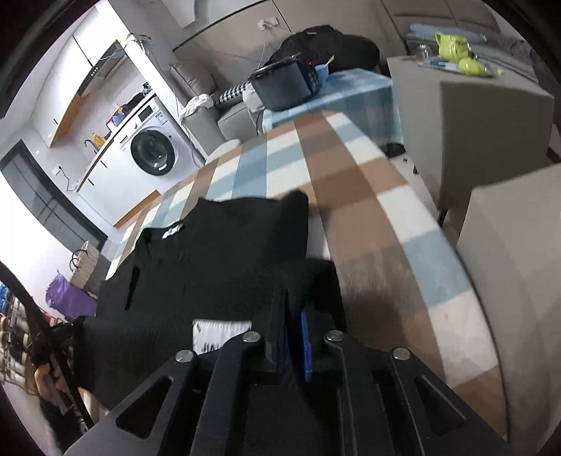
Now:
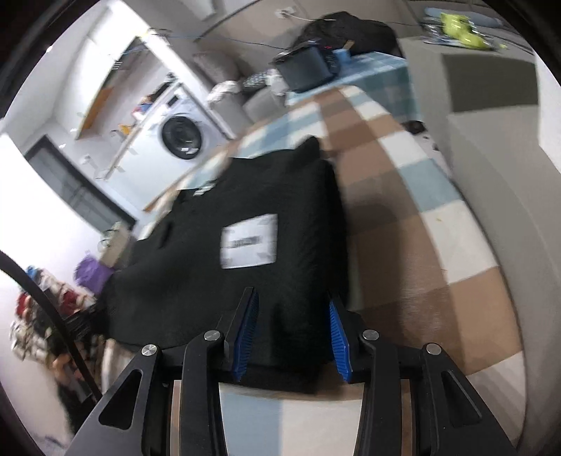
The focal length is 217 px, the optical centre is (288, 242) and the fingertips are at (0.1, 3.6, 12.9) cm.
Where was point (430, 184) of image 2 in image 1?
[439, 270]
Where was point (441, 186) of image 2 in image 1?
[452, 274]
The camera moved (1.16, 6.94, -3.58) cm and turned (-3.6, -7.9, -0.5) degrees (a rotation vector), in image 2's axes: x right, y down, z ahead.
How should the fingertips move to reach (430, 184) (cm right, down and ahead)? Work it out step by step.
In image 1: (439, 270)
Lens distortion: too large to triangulate
Depth ≈ 16.7 cm
Right of the camera ≈ 13.5 cm
Down from the camera ≈ -5.5 cm
Offset = (right, down, depth) − fingertips = (13.5, -5.5, 16.7) − (0.1, 3.6, 12.9) = (13.4, -9.1, 3.8) cm
If I closed now, would that point be between the fingertips? no
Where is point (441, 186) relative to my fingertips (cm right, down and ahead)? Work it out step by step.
In image 1: (452, 274)
Lens distortion: too large to triangulate
Depth ≈ 15.8 cm
Right of the camera ≈ 14.3 cm
Down from the camera ≈ -5.1 cm
Offset = (right, down, depth) − fingertips = (14.3, -5.1, 15.8) − (0.1, 3.6, 12.9) = (14.2, -8.7, 2.9) cm
If I closed now, would that point be between the fingertips? no
